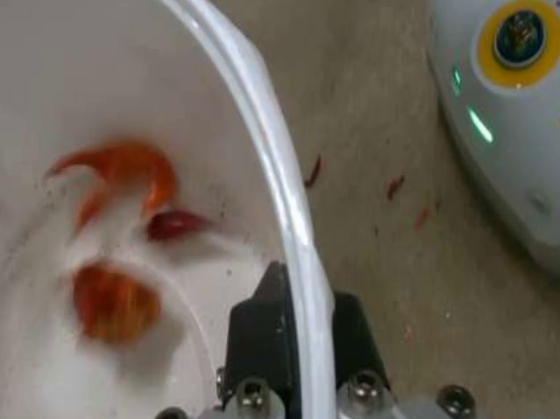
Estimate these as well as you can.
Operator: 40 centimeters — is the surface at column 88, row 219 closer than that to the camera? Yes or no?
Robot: Yes.
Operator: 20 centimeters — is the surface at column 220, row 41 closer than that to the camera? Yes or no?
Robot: Yes.
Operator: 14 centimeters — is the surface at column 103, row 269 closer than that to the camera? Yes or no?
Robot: No.
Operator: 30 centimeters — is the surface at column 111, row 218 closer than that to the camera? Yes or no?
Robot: Yes.
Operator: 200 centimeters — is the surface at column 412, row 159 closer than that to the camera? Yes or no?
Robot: Yes.
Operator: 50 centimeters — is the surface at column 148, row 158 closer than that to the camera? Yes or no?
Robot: Yes.
